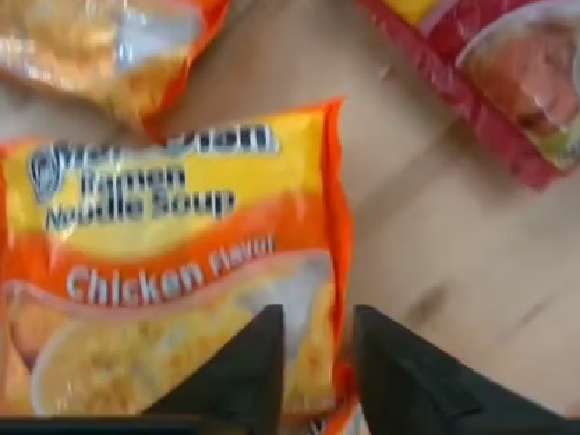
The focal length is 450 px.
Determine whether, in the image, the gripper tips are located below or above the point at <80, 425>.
above
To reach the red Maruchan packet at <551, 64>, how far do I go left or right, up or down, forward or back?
8.3 centimetres right, 6.1 centimetres up, 6.9 centimetres forward
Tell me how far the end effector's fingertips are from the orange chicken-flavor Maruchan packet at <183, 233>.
5.7 centimetres
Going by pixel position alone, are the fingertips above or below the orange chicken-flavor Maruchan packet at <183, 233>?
below
